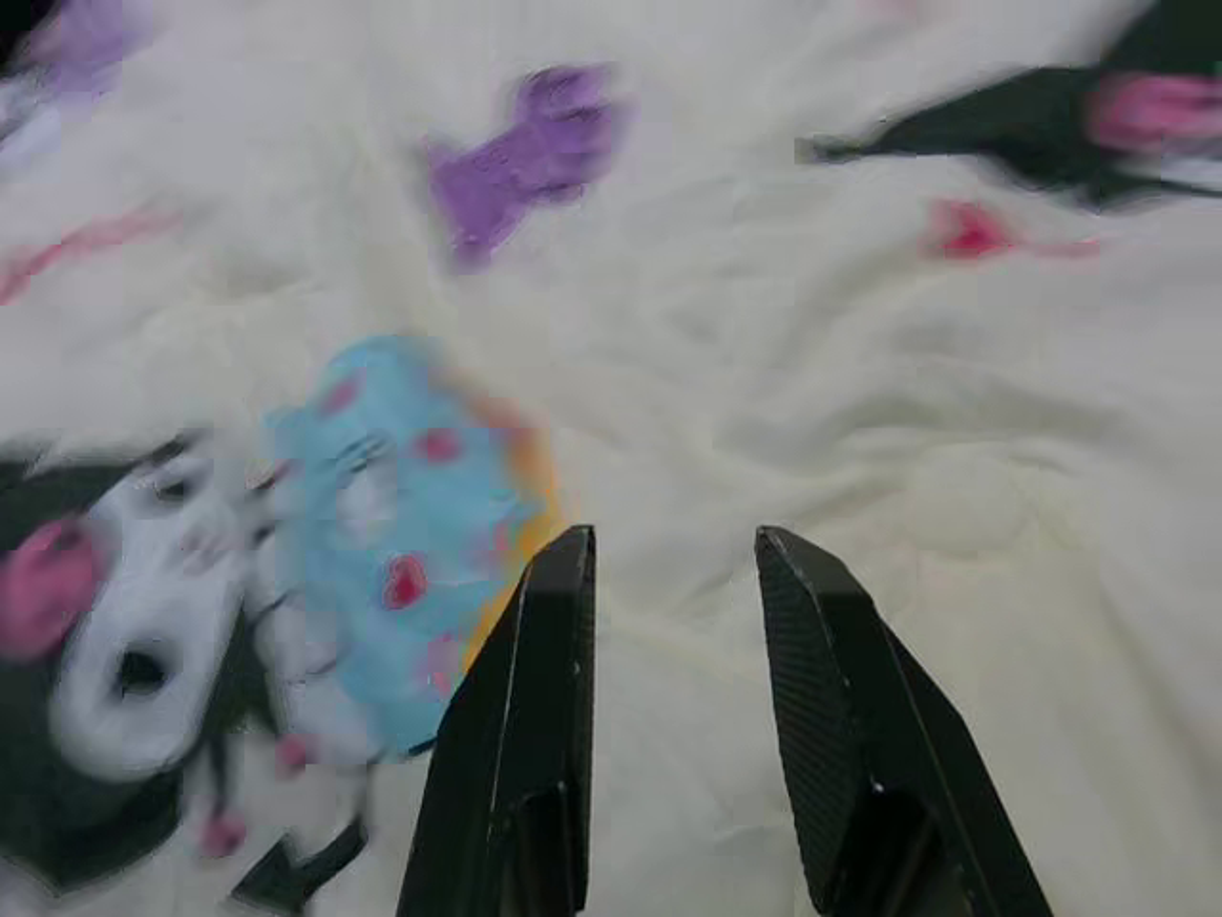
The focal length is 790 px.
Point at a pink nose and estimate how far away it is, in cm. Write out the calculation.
Pixel: (52, 574)
Endpoints: (51, 522), (51, 650)
Size in pixels = 650 - 522 = 128 px
Physical size ≈ 4.5 cm
Depth = focal length · physical size / size in pixels = 790 · 4.5 / 128 = 27.8 cm
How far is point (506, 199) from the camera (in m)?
0.352
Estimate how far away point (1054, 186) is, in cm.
27.8
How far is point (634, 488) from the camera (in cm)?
26.4
